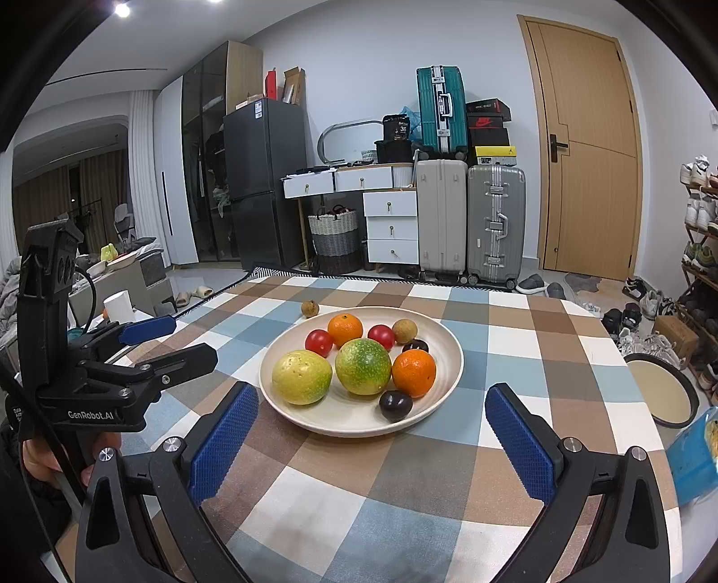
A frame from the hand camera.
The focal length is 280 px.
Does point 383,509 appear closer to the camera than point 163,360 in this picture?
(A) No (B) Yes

(A) No

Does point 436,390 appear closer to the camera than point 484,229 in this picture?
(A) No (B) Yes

(B) Yes

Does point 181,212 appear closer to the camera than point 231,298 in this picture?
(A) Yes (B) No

(B) No

